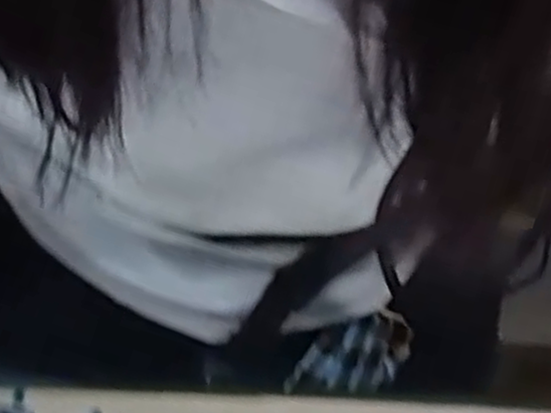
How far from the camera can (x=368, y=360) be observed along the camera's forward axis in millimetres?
414

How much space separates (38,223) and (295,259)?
0.434ft

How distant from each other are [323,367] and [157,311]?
94 millimetres

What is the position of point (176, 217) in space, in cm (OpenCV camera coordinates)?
(-4.0, 0.5, 31.5)

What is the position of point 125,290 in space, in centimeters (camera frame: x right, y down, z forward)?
(-7.5, 4.2, 39.1)

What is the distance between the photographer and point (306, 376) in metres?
0.42

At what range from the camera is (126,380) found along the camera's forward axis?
419 mm

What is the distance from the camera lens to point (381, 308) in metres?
0.40

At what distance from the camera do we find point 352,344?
406mm

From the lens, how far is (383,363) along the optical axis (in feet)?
1.38

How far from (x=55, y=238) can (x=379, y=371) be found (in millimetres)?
183

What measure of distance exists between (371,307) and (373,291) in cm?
1.5

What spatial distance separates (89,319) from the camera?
0.43 m

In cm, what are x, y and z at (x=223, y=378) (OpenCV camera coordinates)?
(-2.9, 9.5, 43.2)

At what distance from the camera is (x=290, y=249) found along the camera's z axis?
34.8cm

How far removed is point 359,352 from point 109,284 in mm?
133

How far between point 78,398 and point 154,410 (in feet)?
0.09

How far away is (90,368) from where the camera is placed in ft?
1.37
